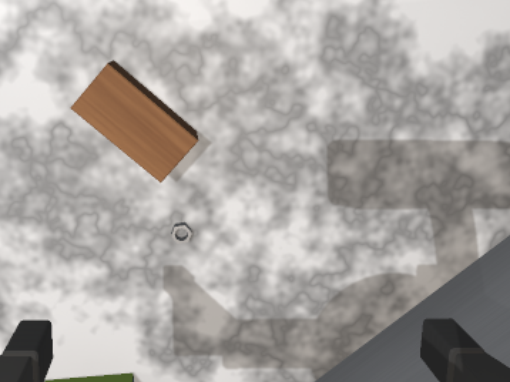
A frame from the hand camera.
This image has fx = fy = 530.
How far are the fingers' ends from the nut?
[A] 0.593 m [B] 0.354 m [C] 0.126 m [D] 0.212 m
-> [C] 0.126 m
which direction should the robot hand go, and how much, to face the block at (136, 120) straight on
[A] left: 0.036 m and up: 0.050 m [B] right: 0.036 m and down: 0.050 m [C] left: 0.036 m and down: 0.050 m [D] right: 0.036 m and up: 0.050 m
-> [A] left: 0.036 m and up: 0.050 m
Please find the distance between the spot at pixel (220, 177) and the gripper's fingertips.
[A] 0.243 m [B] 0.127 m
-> [B] 0.127 m
